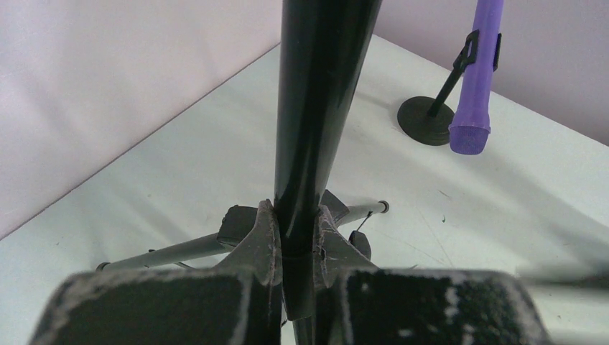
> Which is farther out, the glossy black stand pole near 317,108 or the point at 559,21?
the point at 559,21
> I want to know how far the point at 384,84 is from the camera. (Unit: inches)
~24.5 inches
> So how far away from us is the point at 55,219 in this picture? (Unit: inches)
~15.7 inches
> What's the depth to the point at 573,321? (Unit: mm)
~400 millimeters
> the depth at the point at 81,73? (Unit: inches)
~13.9 inches
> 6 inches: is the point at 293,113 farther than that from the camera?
no
